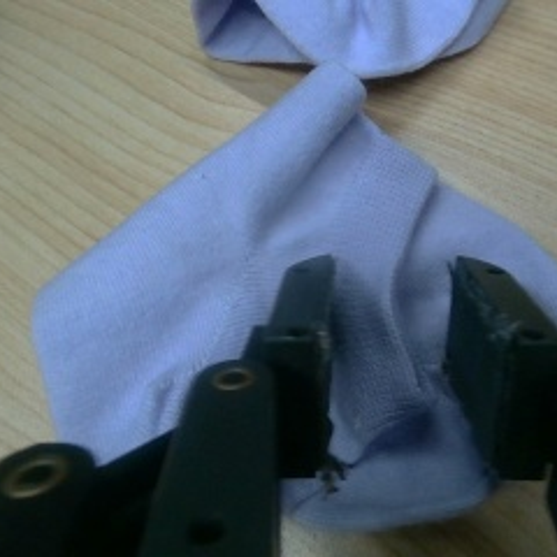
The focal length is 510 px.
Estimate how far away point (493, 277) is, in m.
0.089
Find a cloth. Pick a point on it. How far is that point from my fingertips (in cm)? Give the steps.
Where the fingertips would meet: at (382, 317), depth ≈ 11.2 cm
Cloth: at (381, 38), depth ≈ 13.8 cm
Forward = object depth - fingertip depth = 13.8 - 11.2 = 2.6 cm
Right of the fingertips ≈ 0.2 cm
Down from the fingertips ≈ -7.5 cm
Total distance = √(forward² + right² + down²) = √(2.6² + 0.2² + (-7.5)²) = 7.9 cm
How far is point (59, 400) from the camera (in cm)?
10.3
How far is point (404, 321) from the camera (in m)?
0.101
